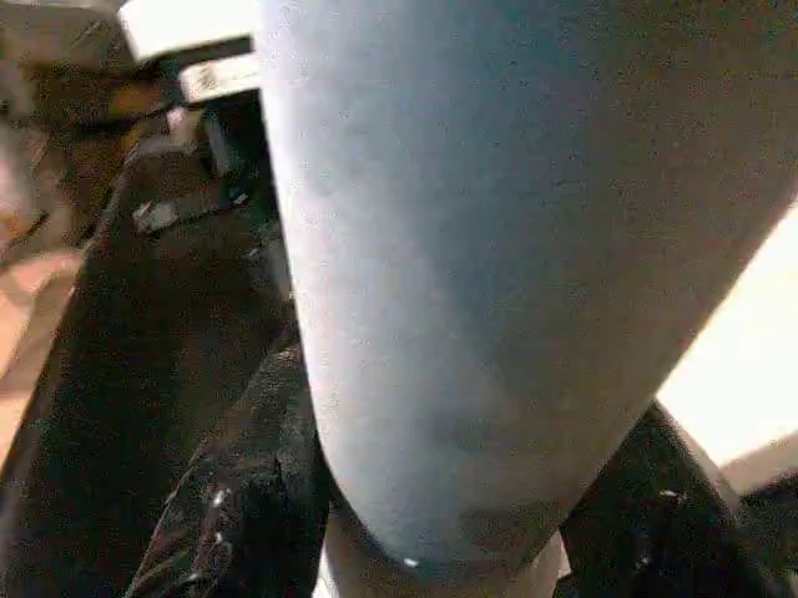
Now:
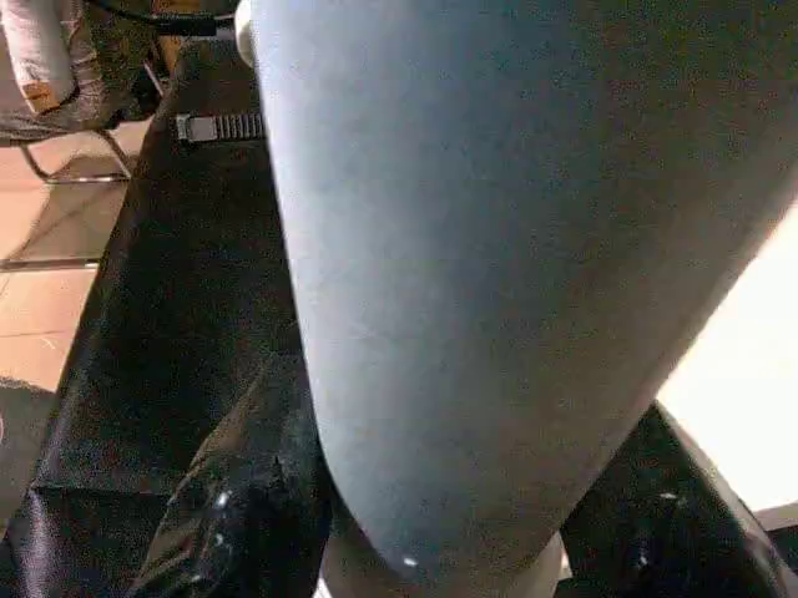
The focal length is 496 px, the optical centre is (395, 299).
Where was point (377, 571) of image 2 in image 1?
on the gripper
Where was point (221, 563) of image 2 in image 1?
on the gripper
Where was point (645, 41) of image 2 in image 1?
on the gripper
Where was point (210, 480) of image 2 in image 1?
on the gripper
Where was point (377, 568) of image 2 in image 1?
on the gripper
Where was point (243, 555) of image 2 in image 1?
on the gripper
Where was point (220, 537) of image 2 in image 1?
on the gripper
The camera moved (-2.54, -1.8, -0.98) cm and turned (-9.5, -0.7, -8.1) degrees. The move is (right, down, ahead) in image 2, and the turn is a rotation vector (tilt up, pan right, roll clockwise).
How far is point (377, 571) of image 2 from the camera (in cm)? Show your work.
Same point in image 1: it moves with the camera, so can't triangulate
Depth ≈ 8.3 cm
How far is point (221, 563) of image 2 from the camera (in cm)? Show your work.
Same point in image 1: it moves with the camera, so can't triangulate
Depth ≈ 6.0 cm
